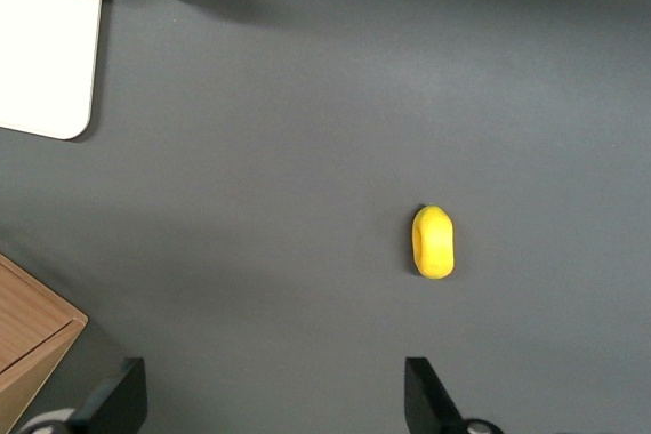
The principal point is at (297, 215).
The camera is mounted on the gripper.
Give the 3D coordinates of the yellow lemon relative to the camera origin, in mm, with the axis convention x right, y down, z forward.
(148, 21, 479)
